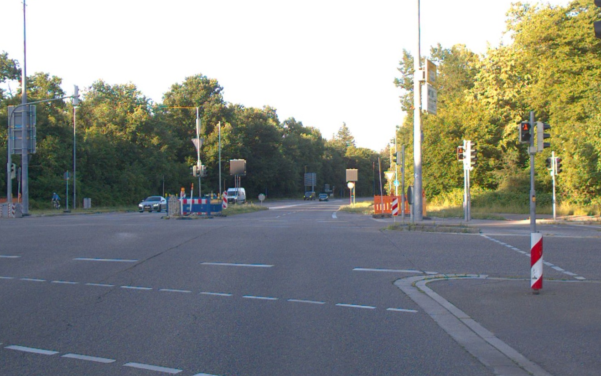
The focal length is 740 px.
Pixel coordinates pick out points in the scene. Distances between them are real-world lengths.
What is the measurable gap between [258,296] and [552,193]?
41161 mm

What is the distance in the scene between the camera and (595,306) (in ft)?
29.5

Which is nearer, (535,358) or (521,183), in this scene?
(535,358)

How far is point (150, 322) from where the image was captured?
27.2 ft

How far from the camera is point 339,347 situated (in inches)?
276

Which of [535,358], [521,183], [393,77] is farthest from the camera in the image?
[393,77]

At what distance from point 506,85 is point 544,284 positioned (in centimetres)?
5648

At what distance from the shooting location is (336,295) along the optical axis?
10104mm

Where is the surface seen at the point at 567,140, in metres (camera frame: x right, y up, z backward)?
(17.66, 3.02, -48.49)

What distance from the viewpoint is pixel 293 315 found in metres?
8.57

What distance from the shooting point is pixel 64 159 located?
8000 centimetres

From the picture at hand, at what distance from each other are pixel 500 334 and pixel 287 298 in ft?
10.3

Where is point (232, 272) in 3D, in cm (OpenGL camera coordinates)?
(-119, -140, -1286)

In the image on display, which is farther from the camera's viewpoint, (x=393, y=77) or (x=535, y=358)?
(x=393, y=77)

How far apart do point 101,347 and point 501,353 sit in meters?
3.73

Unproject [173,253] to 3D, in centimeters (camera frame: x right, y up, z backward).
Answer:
(-279, -138, -1629)

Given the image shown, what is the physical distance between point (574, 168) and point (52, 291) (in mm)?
41604

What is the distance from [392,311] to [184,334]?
2.65 metres

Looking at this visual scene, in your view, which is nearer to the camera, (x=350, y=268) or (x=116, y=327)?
(x=116, y=327)

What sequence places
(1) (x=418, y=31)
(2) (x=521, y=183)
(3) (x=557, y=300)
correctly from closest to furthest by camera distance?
1. (3) (x=557, y=300)
2. (1) (x=418, y=31)
3. (2) (x=521, y=183)

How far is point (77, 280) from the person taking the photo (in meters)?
11.8

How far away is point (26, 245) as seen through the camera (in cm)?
1945

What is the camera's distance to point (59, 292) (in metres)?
10.6
